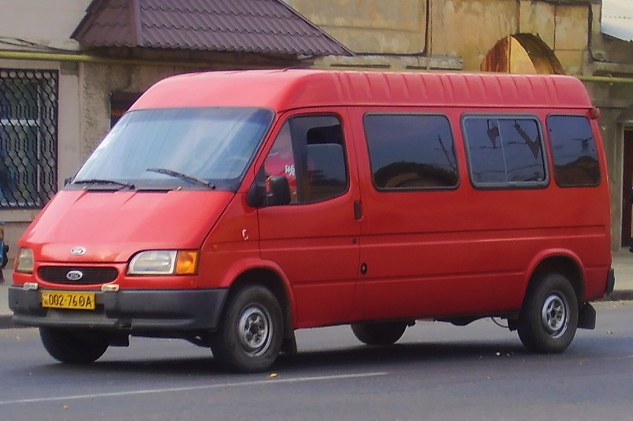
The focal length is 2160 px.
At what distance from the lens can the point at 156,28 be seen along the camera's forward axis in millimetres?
30315

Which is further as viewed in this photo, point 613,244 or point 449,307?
point 613,244

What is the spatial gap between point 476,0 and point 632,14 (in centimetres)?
637

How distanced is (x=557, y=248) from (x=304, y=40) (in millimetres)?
14556

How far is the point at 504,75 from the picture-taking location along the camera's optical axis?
18.3m

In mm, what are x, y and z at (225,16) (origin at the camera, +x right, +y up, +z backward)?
(-1341, 2843, -31739)

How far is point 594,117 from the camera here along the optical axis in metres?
19.1

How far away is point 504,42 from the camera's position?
4229 cm

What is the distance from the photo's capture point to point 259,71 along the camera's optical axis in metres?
16.0

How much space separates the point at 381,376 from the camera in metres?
15.1

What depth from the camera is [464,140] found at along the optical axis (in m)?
17.4

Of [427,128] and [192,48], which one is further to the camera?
[192,48]

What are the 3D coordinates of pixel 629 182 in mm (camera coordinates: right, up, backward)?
(6178, 556, -42568)

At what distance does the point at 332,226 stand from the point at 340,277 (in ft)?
1.32

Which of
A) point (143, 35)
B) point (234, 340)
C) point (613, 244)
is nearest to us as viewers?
point (234, 340)

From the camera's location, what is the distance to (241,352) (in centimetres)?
1469

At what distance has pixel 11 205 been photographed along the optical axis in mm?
30969

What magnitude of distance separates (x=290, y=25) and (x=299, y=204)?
1730 cm

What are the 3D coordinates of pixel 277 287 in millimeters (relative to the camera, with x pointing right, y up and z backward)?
(-276, -544, -15333)

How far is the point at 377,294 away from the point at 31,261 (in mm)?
2745

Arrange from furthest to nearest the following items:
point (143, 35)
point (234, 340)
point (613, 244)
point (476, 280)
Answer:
point (613, 244)
point (143, 35)
point (476, 280)
point (234, 340)

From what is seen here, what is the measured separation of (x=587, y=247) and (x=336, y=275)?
12.0ft

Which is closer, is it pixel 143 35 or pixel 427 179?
pixel 427 179
